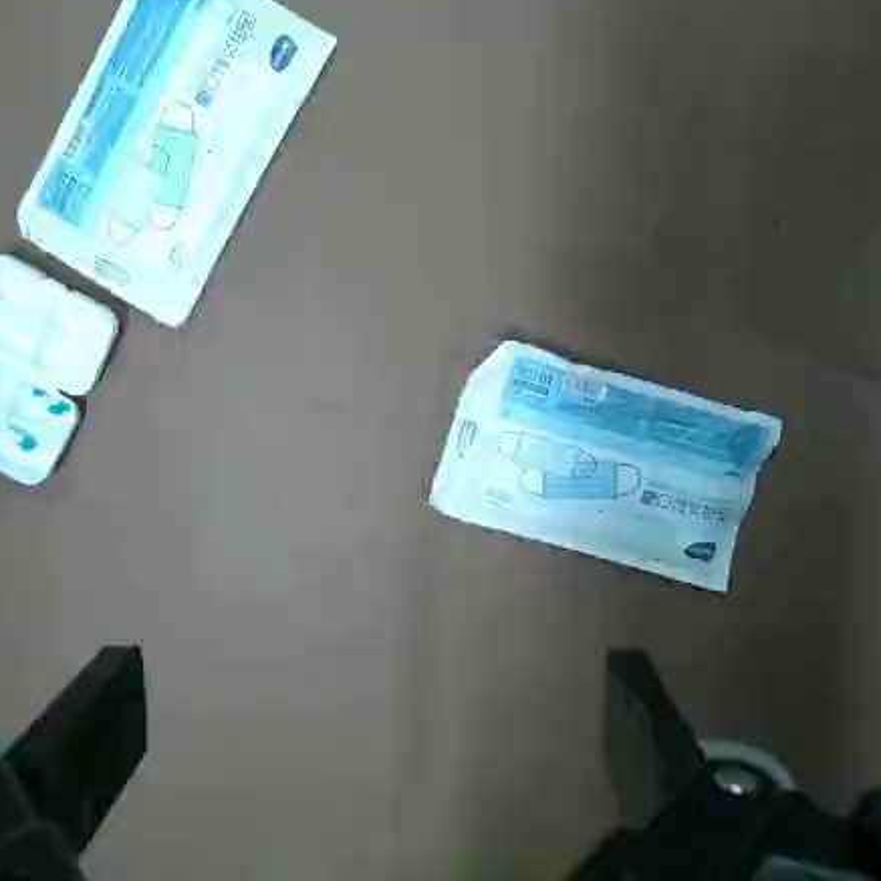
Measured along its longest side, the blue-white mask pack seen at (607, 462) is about 242 mm.
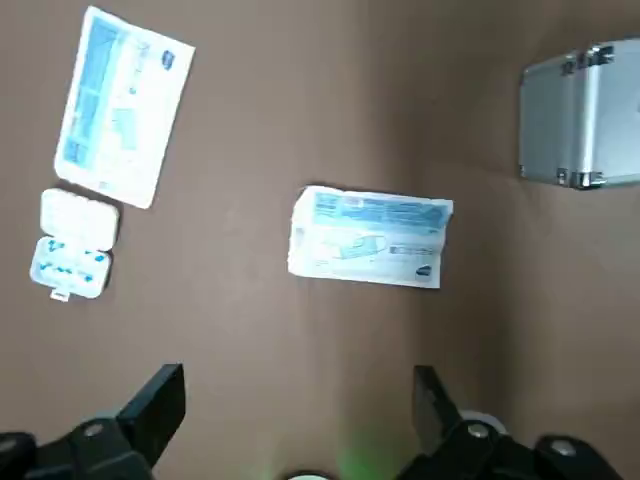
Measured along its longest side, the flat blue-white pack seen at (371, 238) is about 245 mm.
